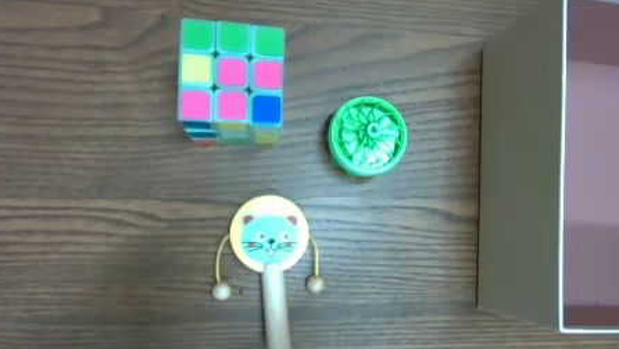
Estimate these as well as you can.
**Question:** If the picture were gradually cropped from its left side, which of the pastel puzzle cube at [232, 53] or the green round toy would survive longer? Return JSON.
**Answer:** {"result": "the green round toy"}

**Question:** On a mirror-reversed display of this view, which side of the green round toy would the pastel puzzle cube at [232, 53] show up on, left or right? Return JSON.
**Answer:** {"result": "right"}

